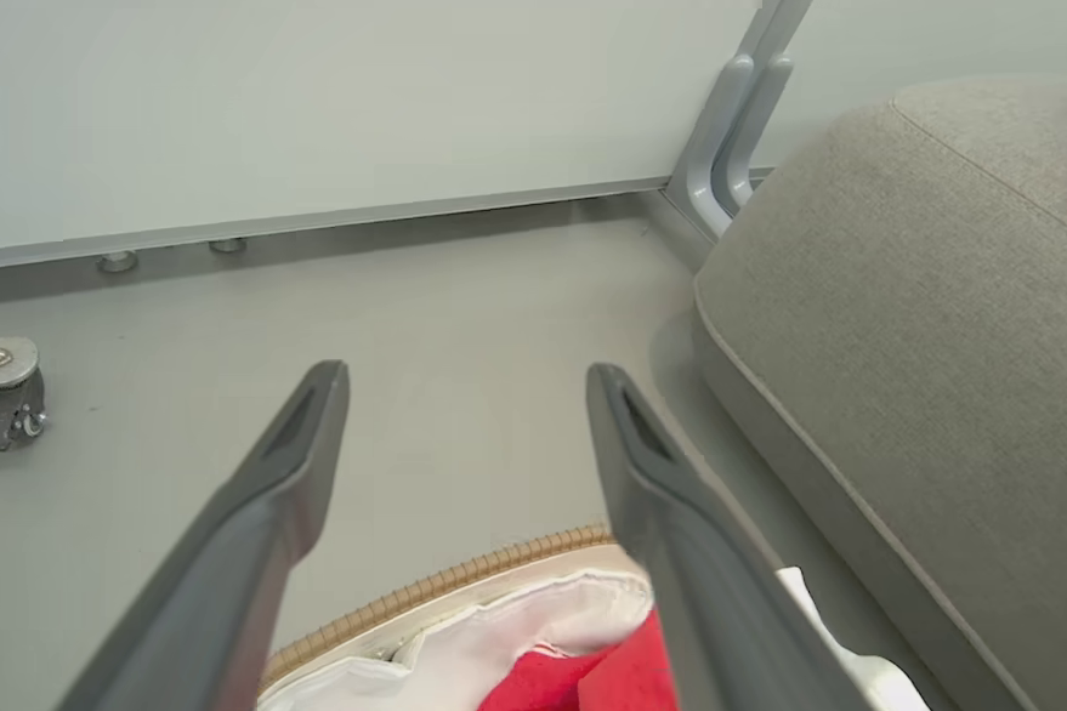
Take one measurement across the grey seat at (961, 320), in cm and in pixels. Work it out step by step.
Actual span ≈ 44.6 cm
Edges: (961, 83), (961, 709)
Span in the image = 709 - 83 = 626 px
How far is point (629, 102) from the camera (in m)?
0.639
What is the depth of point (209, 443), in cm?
49.6
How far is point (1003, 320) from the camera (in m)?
0.332
